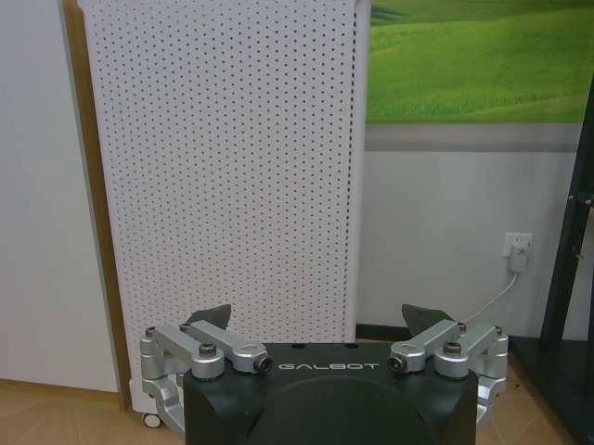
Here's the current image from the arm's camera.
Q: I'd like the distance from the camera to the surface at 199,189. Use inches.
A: 29.5in
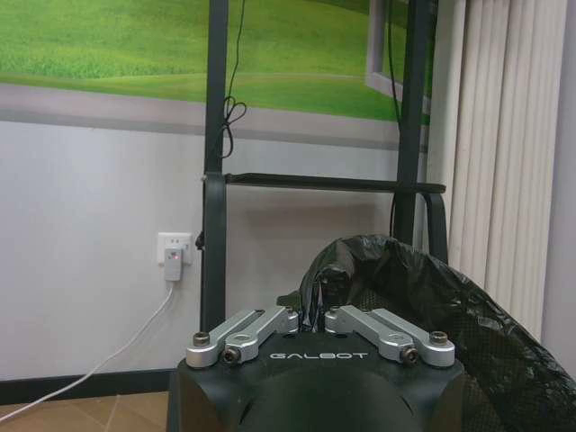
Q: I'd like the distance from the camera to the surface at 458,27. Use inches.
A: 36.4in
